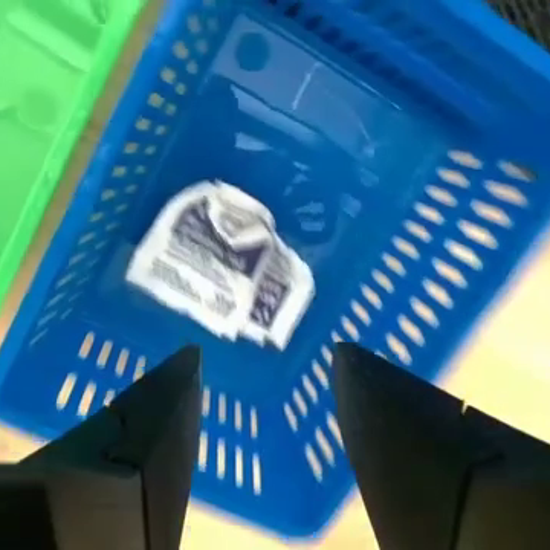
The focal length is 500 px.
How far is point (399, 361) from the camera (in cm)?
15.2
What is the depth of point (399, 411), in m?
0.07
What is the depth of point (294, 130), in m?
0.17
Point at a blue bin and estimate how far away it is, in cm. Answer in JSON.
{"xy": [384, 112], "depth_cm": 16.9}
